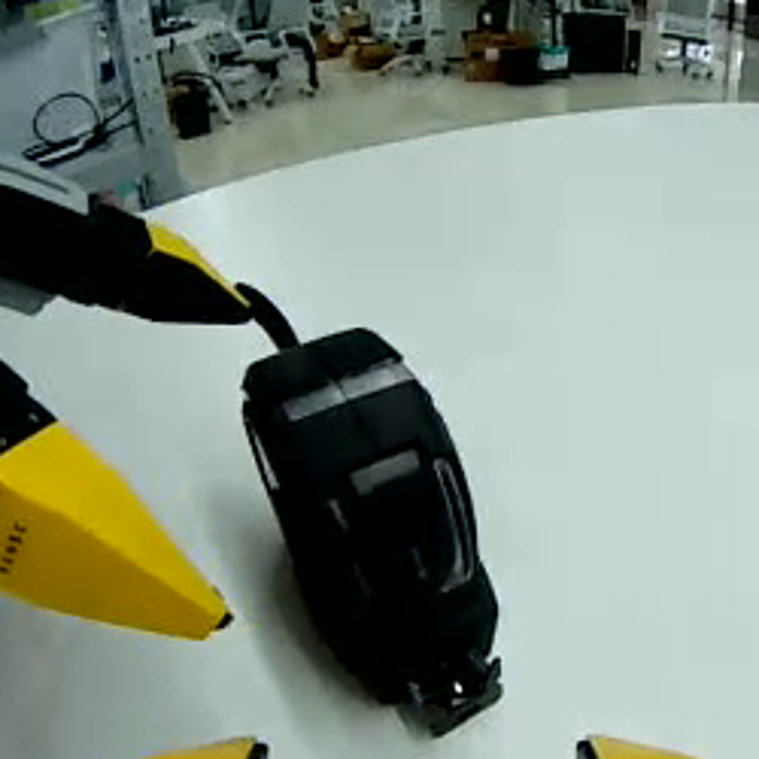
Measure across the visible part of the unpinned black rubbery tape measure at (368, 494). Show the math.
Physical size: about 11.3 cm
Edges: (315, 337), (449, 728)
Size in the image = sqrt((449 - 315)^2 + (728 - 337)^2) = 413 px
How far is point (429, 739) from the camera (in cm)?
17.1
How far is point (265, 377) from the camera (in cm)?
16.5
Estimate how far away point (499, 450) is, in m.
0.26
